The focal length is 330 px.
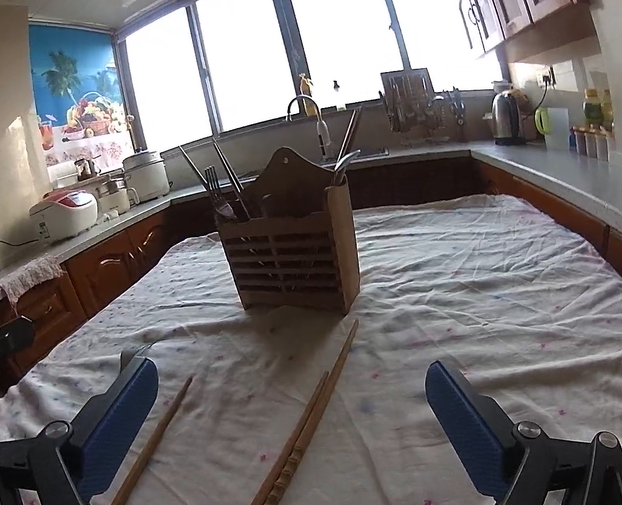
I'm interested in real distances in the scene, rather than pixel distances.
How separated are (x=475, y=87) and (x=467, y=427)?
2.142 meters

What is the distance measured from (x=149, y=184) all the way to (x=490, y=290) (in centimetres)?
189.1

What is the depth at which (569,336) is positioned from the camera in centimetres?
22.5

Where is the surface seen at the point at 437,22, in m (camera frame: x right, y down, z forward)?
(0.808, -1.433, 1.589)

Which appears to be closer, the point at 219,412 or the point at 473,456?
the point at 473,456

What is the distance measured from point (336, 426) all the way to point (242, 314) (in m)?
0.217

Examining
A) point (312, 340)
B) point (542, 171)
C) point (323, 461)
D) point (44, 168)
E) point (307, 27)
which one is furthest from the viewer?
point (307, 27)

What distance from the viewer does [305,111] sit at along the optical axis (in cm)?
178.8

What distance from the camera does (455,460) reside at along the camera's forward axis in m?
0.162

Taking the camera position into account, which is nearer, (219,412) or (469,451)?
(469,451)

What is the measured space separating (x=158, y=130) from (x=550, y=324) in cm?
260.8

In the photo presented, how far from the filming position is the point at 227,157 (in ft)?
6.675

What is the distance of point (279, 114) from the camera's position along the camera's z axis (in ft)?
6.694

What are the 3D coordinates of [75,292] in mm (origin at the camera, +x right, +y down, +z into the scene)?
(-839, 138, 960)

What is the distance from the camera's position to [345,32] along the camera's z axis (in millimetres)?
1747

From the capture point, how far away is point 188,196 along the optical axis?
5.013ft

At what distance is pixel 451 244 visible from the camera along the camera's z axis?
1.561 ft

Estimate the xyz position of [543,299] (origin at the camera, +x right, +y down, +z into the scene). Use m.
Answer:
(0.250, 0.048, 0.290)

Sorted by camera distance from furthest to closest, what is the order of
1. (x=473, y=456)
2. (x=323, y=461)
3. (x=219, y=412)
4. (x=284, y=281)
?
(x=284, y=281)
(x=219, y=412)
(x=323, y=461)
(x=473, y=456)

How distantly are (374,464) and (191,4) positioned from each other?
2.670m

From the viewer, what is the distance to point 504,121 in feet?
3.821

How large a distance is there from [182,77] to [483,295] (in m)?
2.430

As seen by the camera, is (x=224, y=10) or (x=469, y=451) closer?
(x=469, y=451)
